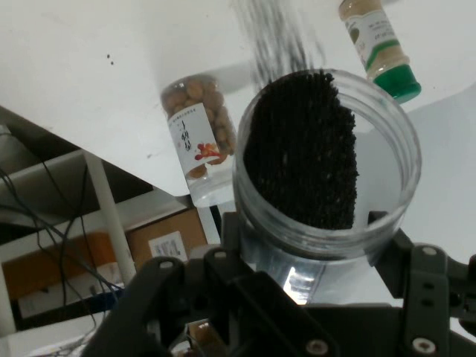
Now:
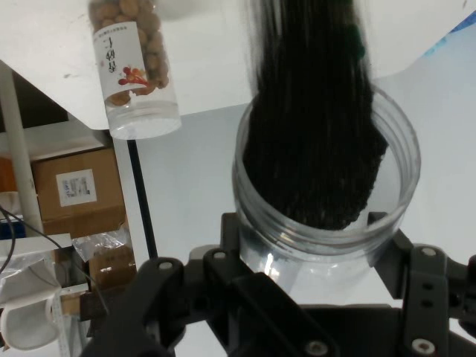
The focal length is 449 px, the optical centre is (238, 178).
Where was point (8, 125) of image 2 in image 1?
[102, 203]
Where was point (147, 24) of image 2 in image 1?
[212, 102]
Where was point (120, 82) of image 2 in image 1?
[196, 157]
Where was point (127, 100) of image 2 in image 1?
[204, 171]
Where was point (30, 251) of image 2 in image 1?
hidden
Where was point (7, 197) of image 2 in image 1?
[108, 268]
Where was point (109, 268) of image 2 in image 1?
[207, 325]
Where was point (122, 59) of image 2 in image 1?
[195, 138]
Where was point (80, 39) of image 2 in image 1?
[157, 124]
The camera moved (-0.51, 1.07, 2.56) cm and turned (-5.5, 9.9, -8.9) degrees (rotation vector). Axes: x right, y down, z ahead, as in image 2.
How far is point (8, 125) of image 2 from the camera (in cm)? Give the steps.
Match in image 1: (102, 203)
Lens distortion: small
With the camera's turn undone = (102, 203) rotated by (5.5, -9.9, 8.9) degrees = (13, 131)
Shift in y = 131 − 125 = 6 px, too small to triangulate
Depth by eye ≈ 110.2 cm
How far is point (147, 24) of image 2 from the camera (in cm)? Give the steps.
Match in image 1: (212, 102)
Lens distortion: small
With the camera's turn undone = (212, 102) rotated by (5.5, -9.9, 8.9) degrees = (148, 45)
Shift in y = 45 − 24 = 21 px
Pixels from centre = 45 − 178 = -133 px
Depth = (focal length × move down − pixels from centre × move ahead) / shift = (449 × 1.07 − (-133) × 2.56) / 21 = (480.43 − (-340.48)) / 21 = 820.91 / 21 = 39.1 cm
